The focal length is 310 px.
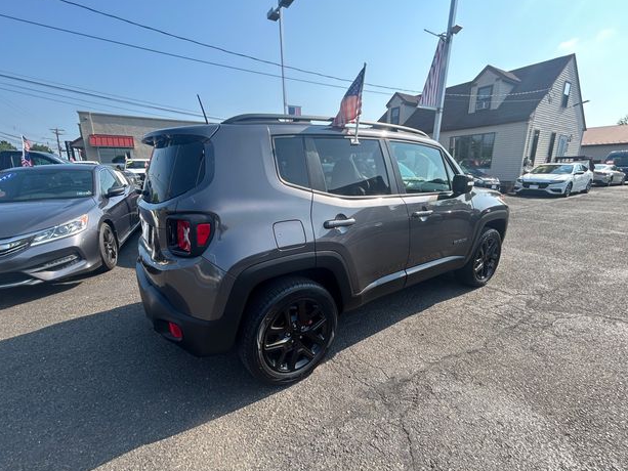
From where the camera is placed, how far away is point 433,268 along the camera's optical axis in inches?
129

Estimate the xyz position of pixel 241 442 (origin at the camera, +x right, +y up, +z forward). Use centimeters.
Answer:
(-44, -126, 182)

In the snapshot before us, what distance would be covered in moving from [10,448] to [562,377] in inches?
147

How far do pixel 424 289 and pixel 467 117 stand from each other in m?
20.3

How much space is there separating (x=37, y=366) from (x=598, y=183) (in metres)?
25.7

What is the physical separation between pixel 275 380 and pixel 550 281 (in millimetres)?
4149

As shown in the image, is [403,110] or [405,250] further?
[403,110]

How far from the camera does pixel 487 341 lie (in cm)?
286

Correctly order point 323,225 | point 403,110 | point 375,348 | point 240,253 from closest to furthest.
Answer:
point 240,253, point 323,225, point 375,348, point 403,110

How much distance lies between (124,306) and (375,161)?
3128 millimetres

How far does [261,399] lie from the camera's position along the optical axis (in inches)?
85.3

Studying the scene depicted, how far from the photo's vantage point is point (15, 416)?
6.43 ft

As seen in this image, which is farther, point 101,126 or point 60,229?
point 101,126

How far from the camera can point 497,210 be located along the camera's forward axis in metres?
4.01

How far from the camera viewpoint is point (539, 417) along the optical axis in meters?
2.01

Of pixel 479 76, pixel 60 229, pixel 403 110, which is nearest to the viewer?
pixel 60 229

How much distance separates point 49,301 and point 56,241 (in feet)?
2.35

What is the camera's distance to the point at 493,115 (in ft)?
61.8

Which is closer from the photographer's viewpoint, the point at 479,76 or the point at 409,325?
the point at 409,325

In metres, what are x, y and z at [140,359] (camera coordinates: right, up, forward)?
(-1.46, -1.05, 2.53)

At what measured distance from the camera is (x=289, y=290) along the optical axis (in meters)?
2.13

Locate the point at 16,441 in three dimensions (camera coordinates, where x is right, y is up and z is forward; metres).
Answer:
(-1.78, -1.24, 1.78)

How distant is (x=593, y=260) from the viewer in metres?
5.15
